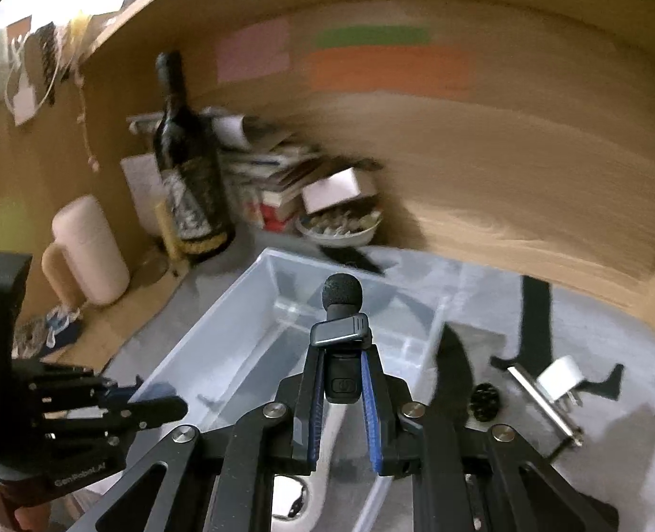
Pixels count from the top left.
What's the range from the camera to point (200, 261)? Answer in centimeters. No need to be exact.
I'd say 35 centimeters.
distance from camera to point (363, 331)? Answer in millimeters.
I'd estimate 109 millimeters.
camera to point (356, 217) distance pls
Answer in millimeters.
I'd say 361 millimeters.
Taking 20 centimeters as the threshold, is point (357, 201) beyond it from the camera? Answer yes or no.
Yes
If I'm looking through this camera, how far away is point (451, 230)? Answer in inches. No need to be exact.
About 15 inches from the camera.
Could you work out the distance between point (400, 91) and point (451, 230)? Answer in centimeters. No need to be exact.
Estimated: 20 centimeters.
